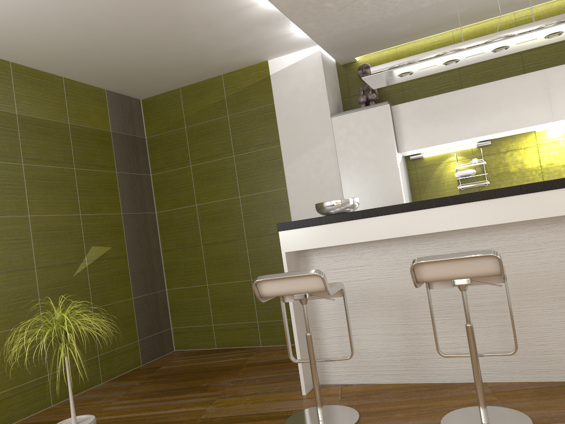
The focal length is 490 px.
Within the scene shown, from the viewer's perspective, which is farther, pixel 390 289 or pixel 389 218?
pixel 390 289

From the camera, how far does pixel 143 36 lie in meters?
3.84

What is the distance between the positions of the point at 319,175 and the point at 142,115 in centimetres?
216

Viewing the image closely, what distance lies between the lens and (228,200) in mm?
4952

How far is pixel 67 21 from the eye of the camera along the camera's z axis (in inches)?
135

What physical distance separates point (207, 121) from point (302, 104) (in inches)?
41.5

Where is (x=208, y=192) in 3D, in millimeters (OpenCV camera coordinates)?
(-759, -196, 5044)

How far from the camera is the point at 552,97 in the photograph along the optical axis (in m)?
3.90

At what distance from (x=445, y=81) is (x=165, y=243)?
3.27 metres

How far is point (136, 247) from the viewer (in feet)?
16.2

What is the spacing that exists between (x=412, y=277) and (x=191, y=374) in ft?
8.42

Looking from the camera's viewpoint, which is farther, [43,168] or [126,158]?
[126,158]

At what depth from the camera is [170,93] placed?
522cm

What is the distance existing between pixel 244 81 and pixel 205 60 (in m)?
0.49

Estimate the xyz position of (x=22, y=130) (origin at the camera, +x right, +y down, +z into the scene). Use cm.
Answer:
(-210, -66, 394)

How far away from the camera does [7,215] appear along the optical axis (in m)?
3.71

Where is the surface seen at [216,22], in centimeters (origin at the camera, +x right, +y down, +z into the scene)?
(-51, -146, 379)

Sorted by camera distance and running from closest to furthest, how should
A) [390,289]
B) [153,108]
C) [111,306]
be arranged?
[390,289] < [111,306] < [153,108]

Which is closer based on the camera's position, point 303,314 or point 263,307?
point 303,314

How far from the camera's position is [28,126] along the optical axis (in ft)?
13.1

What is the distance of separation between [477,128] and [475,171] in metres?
0.41

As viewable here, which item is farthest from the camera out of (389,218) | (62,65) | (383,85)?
(62,65)

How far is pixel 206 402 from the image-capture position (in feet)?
11.0
